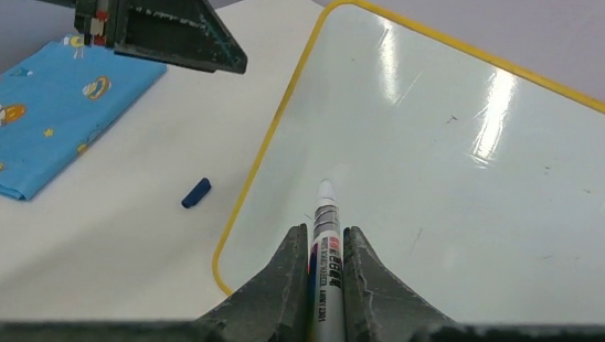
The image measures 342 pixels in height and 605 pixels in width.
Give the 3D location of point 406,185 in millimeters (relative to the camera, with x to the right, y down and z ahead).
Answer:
(77, 11, 346)

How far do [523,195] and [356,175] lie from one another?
0.122 meters

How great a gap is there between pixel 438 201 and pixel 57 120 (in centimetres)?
48.8

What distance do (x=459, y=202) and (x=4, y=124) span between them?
54.9cm

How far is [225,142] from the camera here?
610mm

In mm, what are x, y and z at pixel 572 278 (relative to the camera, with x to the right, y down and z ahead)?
(170, 68, 287)

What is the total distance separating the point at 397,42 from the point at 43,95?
1.638 ft

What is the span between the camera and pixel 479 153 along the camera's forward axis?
0.319 meters

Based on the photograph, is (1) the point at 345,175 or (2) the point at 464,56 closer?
(2) the point at 464,56

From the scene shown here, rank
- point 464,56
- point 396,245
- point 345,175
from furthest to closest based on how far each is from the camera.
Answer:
point 345,175
point 396,245
point 464,56

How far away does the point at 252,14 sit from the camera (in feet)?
2.800

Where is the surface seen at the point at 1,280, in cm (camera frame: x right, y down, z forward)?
(-28.1, 10.3, 46.0)

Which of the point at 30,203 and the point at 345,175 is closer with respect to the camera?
the point at 345,175

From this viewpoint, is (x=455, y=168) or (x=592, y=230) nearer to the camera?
(x=592, y=230)

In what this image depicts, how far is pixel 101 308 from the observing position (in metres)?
0.444

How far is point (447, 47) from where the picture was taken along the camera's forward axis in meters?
0.332

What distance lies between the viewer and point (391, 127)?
0.353 m

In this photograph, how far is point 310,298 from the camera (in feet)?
0.369

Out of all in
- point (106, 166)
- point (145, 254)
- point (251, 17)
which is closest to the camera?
point (145, 254)

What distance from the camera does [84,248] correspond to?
0.488 meters

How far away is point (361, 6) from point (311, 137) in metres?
0.108

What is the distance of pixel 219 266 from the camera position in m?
0.441
